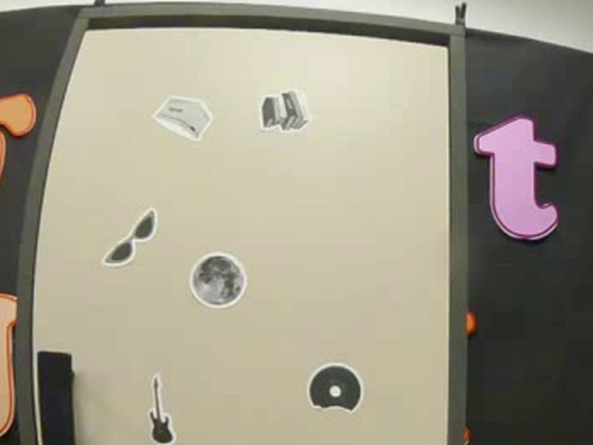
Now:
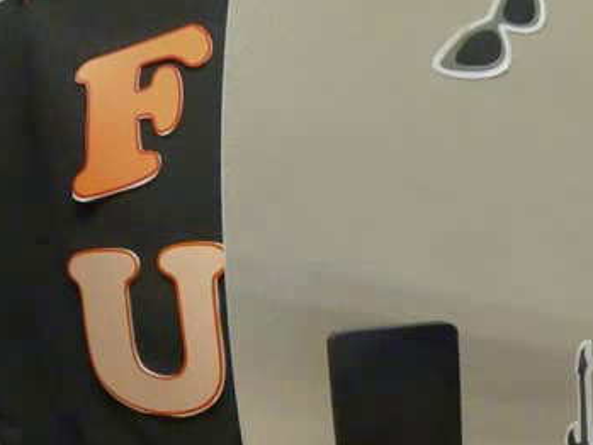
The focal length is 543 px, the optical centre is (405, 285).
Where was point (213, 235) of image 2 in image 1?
[10, 294]
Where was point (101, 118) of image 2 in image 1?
out of view
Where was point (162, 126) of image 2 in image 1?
out of view
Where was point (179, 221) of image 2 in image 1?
out of view
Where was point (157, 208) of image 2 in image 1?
out of view
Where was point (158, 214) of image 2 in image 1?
out of view
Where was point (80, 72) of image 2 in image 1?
out of view
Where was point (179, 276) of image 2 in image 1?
out of view
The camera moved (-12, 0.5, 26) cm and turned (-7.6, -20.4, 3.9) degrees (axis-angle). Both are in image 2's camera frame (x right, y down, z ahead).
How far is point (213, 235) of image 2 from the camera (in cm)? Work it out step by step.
Match in image 1: (10, 294)
Lens distortion: too large to triangulate
Depth ≈ 73.3 cm
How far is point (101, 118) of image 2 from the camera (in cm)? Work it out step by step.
Match in image 1: out of view, so can't triangulate
Depth ≈ 74.2 cm
